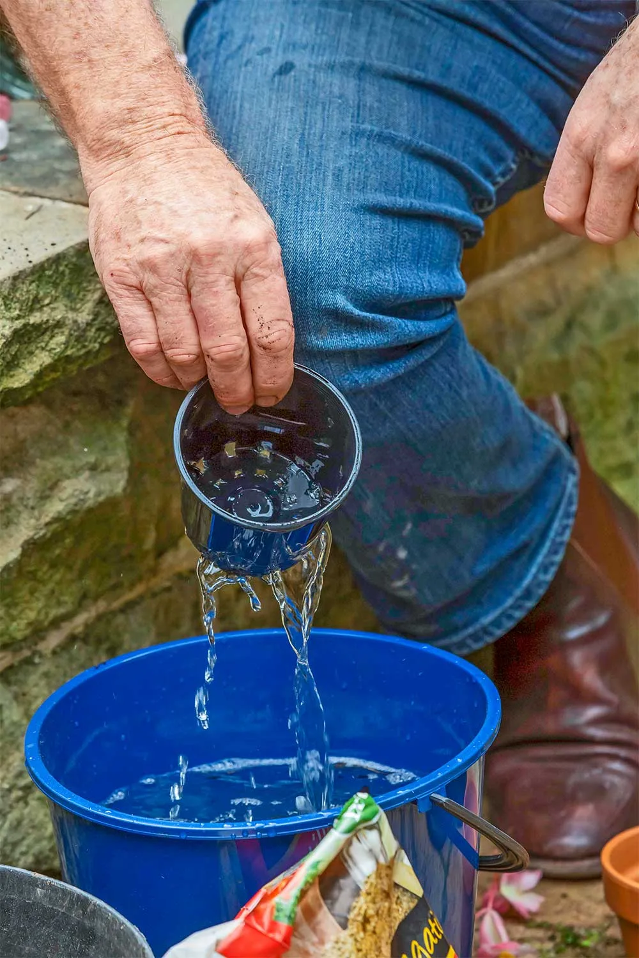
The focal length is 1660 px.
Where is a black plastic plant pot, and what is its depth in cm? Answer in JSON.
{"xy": [256, 497], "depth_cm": 97.7}
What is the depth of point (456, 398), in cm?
113.0
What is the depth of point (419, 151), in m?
1.11
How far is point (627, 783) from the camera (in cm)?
123.4
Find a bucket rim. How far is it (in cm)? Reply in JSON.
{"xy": [258, 827], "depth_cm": 85.3}
